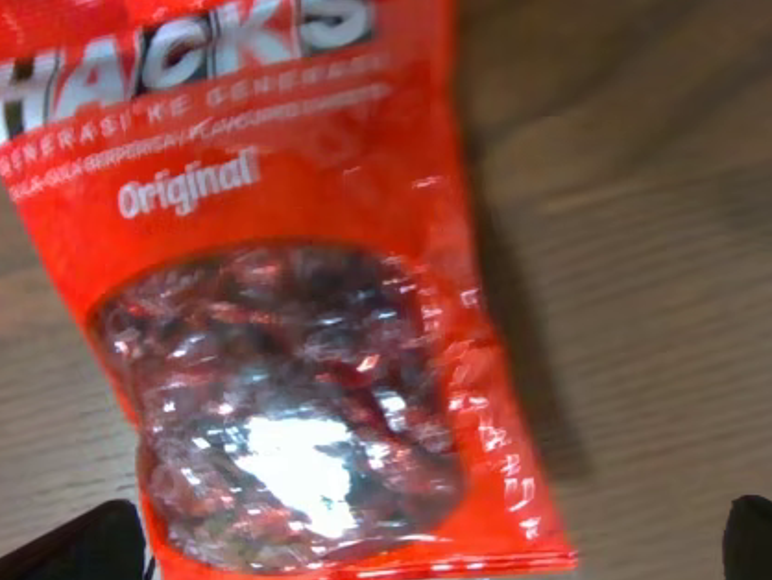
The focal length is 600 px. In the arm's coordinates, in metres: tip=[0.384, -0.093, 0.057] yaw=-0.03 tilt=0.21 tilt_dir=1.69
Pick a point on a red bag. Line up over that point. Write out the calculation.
Red bag: pixel (215, 133)
Going straight down, the gripper lands at: (430, 447)
Error right in the image ≈ -0.043 m
Error up in the image ≈ 0.066 m
Image right, in the arm's axes = (cos(yaw), sin(yaw)) = (cos(-0.03), sin(-0.03)) = (1.000, -0.030)
Image up, in the arm's axes = (-sin(yaw), cos(yaw)) = (0.030, 1.000)
Move = error right · image right + error up · image up = -0.043 · (1.000, -0.030) + 0.066 · (0.030, 1.000) = (-0.041, 0.067) m
Goal = tip + move = (0.384, -0.093) + (-0.041, 0.067) = (0.343, -0.026) m
Distance to move = √((-0.041)² + 0.067²) = 0.079 m
Lined up before the move (within 0.02 m)? 0.079 ≥ 0.02, so no
